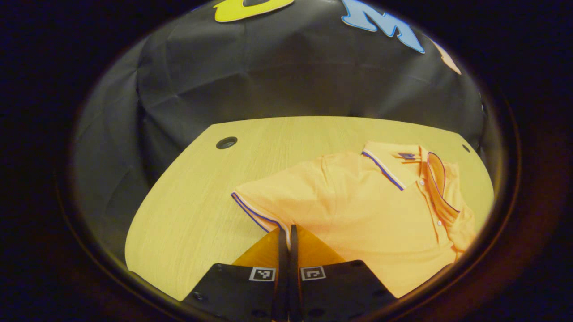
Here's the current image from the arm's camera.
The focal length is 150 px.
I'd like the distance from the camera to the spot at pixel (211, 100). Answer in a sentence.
The distance from the camera to the spot at pixel (211, 100) is 0.393m.
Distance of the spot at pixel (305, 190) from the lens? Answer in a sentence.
From the viewpoint of this photo, the spot at pixel (305, 190) is 0.187m away.
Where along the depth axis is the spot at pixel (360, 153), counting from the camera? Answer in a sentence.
Measured from the camera, the spot at pixel (360, 153) is 0.273m away.
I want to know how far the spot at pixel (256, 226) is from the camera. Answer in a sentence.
The camera sees the spot at pixel (256, 226) at a depth of 0.172m.
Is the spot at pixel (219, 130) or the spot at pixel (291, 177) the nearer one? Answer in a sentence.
Of the two, the spot at pixel (219, 130) and the spot at pixel (291, 177), the one nearest the camera is the spot at pixel (291, 177).
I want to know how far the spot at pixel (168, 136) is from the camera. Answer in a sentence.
In this image, the depth of the spot at pixel (168, 136) is roughly 0.488m.
